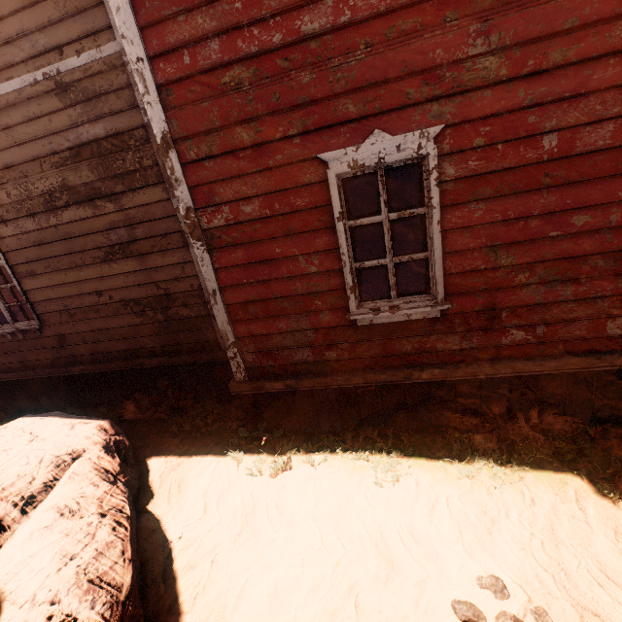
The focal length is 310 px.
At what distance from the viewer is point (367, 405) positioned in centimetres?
395

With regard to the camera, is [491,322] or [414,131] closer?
[414,131]

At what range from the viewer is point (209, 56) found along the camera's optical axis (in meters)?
2.68

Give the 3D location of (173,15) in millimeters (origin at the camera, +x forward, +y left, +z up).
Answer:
(2602, 1150, 2476)

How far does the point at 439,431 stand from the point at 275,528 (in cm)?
220

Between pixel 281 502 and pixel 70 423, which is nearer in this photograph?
pixel 281 502

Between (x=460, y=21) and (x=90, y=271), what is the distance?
5384 millimetres

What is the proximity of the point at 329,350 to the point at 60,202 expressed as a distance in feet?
14.3

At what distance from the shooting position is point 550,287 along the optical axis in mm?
2953

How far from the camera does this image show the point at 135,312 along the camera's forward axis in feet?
16.3

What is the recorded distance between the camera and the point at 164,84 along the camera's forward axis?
9.23ft

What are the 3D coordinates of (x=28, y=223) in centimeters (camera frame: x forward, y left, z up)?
(466, 423, 132)

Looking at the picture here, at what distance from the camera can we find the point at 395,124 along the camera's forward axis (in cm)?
265

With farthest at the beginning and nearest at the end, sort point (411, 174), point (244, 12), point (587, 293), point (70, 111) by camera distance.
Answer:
point (411, 174) > point (70, 111) > point (587, 293) > point (244, 12)

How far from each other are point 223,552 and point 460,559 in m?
2.18

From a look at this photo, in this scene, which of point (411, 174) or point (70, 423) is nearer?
point (70, 423)

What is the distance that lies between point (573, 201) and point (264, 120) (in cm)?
277

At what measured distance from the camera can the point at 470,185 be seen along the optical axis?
273 cm

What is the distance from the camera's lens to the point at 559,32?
2266mm

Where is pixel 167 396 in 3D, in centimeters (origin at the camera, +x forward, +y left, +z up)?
(541, 249, -148)

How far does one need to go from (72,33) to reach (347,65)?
3.44m

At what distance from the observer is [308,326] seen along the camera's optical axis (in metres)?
3.52

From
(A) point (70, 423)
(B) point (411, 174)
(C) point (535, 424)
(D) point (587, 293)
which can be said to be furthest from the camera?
(B) point (411, 174)
